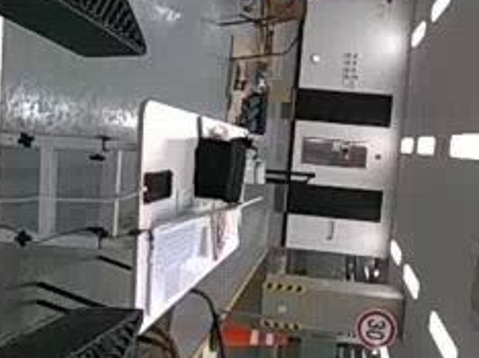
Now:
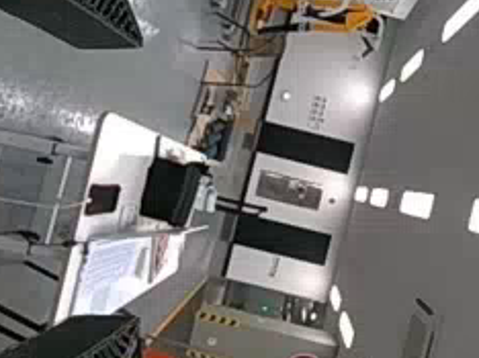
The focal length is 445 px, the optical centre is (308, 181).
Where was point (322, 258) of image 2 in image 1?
[377, 215]
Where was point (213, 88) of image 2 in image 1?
[243, 63]
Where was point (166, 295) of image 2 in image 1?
[233, 270]
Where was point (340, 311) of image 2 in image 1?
[403, 265]
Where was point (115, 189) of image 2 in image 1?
[167, 174]
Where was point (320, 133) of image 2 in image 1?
[356, 91]
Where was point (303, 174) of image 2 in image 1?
[345, 135]
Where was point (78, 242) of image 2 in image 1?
[143, 230]
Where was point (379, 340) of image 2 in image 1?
[446, 288]
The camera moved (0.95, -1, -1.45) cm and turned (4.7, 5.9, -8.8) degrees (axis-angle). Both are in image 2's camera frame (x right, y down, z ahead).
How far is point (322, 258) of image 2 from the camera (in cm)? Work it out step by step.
Same point in image 1: (377, 215)
Lens distortion: small
Without the rotation = (377, 215) rotated by (-4.7, -5.9, 8.8) degrees = (322, 258)
Shift in x = 322 - 322 = 0 px, too small to triangulate
Estimated depth ≈ 914.0 cm
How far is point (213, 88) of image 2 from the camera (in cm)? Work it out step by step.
Same point in image 1: (243, 63)
Lens distortion: small
Without the rotation = (243, 63) rotated by (-4.7, -5.9, 8.8) degrees = (213, 87)
Shift in y = 87 - 88 = -1 px, too small to triangulate
Estimated depth ≈ 490.1 cm
